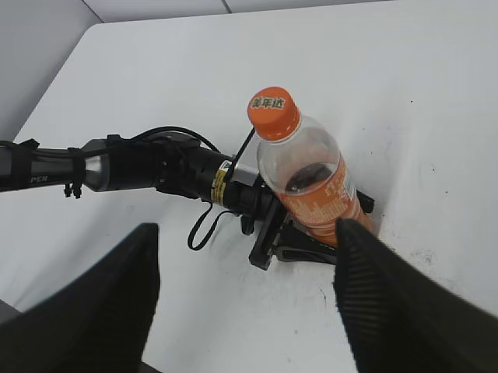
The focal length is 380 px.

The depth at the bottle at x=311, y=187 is 0.249 m.
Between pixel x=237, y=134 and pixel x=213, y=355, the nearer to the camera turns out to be pixel x=213, y=355.
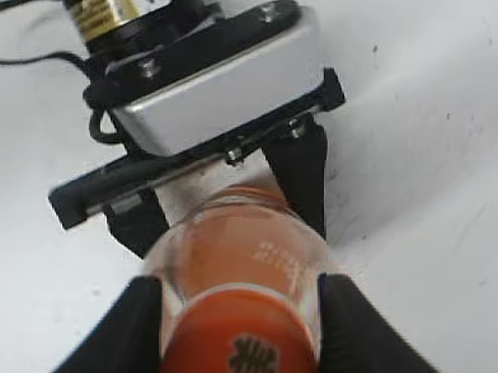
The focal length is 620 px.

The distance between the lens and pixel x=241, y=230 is 0.152 m.
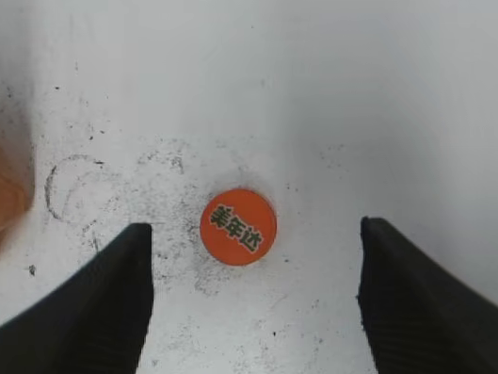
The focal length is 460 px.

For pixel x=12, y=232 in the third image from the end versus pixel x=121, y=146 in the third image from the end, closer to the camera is pixel x=121, y=146 in the third image from the end.
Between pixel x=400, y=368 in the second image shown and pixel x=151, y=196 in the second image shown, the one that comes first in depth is pixel x=400, y=368 in the second image shown.
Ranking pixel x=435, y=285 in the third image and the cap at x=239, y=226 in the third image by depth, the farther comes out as the cap at x=239, y=226 in the third image.
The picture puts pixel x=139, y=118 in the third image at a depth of 0.192 m.
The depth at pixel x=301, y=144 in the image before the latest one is 0.288 m.
